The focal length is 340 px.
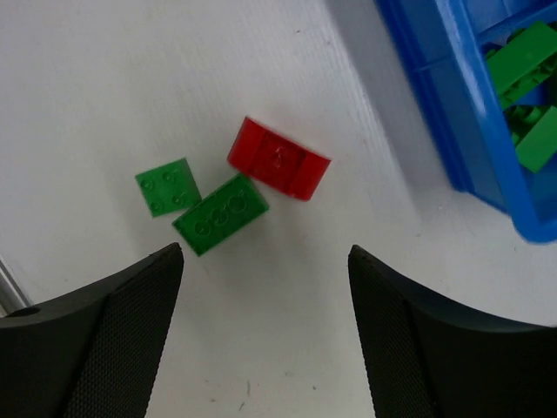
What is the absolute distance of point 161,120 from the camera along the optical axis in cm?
23.1

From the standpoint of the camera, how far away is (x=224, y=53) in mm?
215

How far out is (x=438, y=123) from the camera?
20.8cm

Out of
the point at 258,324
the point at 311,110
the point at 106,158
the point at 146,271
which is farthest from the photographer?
the point at 258,324

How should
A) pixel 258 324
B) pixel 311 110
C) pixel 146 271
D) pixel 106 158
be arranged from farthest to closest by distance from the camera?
pixel 258 324
pixel 106 158
pixel 311 110
pixel 146 271

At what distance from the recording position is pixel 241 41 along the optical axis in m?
0.212

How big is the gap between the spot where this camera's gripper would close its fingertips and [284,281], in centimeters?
11.7

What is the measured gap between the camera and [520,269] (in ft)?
0.792

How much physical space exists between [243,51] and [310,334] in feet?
0.699

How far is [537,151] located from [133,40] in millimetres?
248

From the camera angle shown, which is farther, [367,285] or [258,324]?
[258,324]

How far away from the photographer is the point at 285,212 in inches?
9.59

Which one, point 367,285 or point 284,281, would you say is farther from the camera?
point 284,281

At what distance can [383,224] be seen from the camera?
240mm

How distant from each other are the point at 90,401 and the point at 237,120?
0.183 metres

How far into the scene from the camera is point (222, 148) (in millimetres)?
233

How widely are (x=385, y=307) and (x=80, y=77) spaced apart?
0.241 metres

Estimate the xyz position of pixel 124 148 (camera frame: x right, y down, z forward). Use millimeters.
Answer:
(-109, -46, 239)

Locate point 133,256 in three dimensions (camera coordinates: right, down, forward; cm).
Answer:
(-11.3, 3.3, 26.5)

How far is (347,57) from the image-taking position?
21.0 centimetres

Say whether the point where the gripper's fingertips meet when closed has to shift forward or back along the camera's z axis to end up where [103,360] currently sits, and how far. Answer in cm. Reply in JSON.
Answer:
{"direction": "back", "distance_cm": 6.6}

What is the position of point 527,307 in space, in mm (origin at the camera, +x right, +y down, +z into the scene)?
(185, 69, 250)

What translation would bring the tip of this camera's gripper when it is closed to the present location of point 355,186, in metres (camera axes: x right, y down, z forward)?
(0.059, -0.035, 0.084)

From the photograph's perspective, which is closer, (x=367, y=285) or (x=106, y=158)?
(x=367, y=285)

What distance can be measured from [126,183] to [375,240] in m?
0.185

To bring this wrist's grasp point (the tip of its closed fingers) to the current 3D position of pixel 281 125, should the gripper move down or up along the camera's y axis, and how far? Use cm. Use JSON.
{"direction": "up", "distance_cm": 7.5}

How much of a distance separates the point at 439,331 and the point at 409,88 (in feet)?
0.608
